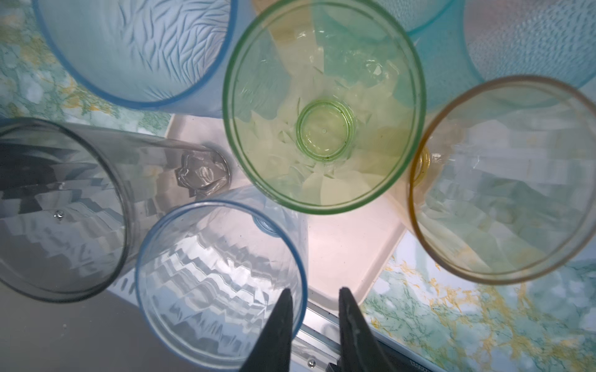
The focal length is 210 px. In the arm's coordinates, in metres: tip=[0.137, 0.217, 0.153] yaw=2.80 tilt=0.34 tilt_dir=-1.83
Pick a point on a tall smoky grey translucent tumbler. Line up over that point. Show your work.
Tall smoky grey translucent tumbler: pixel (116, 180)
Going straight down, the gripper lands at: (312, 294)
Error right in the image ≈ -0.087 m
Error up in the image ≈ 0.051 m
Image right, in the arm's axes = (cos(yaw), sin(yaw)) = (cos(2.80), sin(2.80)) = (-0.942, 0.335)
Image up, in the arm's axes = (-sin(yaw), cos(yaw)) = (-0.335, -0.942)
Move = error right * image right + error up * image up = -0.087 * (-0.942, 0.335) + 0.051 * (-0.335, -0.942) = (0.065, -0.077) m
Target = tip + move = (0.137, 0.217) + (0.065, -0.077) = (0.202, 0.140) m
Distance to move = sqrt(0.065^2 + (-0.077)^2) = 0.101 m
Lined up before moving (within 0.02 m)? 0.101 >= 0.02, so no
